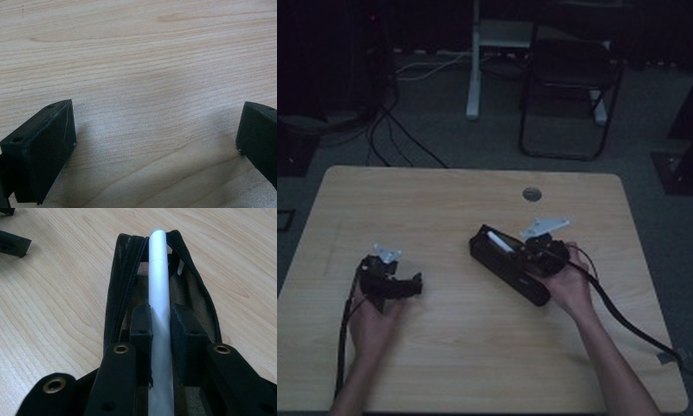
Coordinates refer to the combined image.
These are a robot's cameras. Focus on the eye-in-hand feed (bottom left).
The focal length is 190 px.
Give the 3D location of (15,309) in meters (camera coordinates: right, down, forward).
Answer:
(-0.132, -0.003, 0.202)

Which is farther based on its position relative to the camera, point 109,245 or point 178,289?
point 109,245

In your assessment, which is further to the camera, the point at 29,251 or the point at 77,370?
the point at 29,251

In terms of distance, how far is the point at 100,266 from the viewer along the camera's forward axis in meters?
0.232

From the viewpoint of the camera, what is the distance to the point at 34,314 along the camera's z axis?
0.200 meters

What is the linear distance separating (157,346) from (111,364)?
0.037 meters

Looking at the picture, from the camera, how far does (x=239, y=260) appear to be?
243 mm

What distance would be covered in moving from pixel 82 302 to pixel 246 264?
20.9cm

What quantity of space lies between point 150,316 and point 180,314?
0.048ft

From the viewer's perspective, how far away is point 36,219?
0.271m

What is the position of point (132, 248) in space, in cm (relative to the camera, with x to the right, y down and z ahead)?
(-0.5, -5.2, 15.4)

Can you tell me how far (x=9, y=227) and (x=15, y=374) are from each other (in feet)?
0.680

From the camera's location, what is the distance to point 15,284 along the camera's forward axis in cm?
21.7

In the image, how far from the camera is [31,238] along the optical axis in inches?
9.94

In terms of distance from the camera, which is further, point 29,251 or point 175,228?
point 175,228

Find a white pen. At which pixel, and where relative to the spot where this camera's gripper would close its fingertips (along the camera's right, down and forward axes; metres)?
[159, 273], offset (0.003, -0.032, 0.011)

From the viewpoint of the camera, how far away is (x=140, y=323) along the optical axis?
0.085 meters

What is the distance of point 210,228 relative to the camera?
0.272 meters
